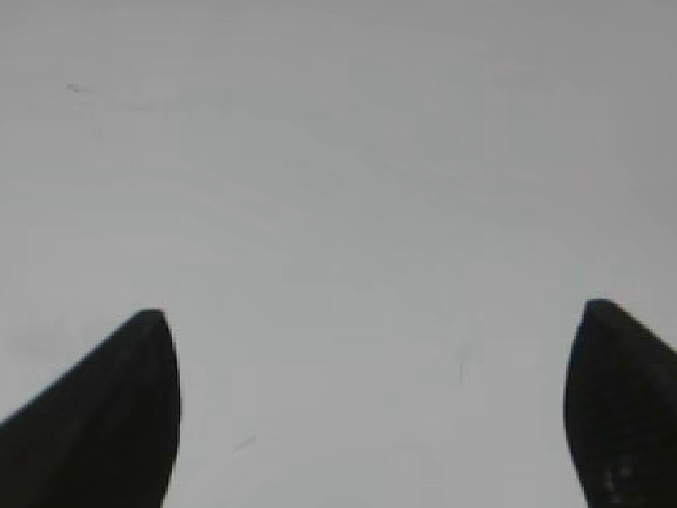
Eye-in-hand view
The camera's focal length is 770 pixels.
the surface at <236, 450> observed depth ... 32.6cm
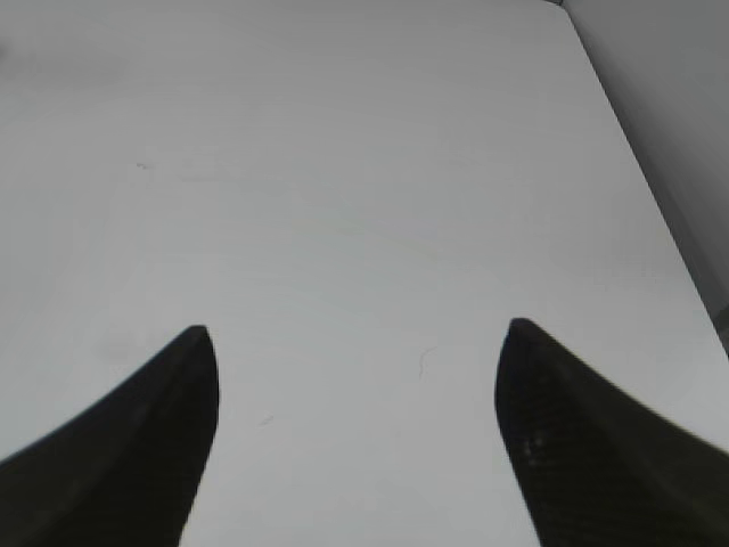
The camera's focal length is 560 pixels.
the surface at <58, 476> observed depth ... 6.7cm
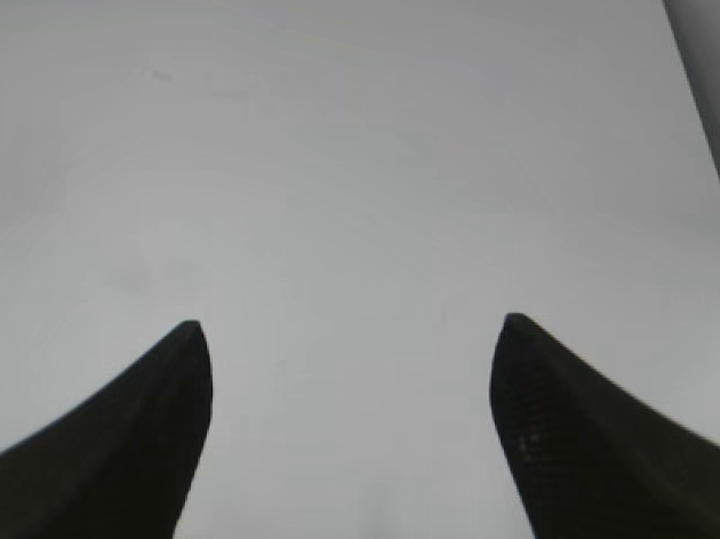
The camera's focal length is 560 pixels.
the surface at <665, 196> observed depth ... 38.5cm
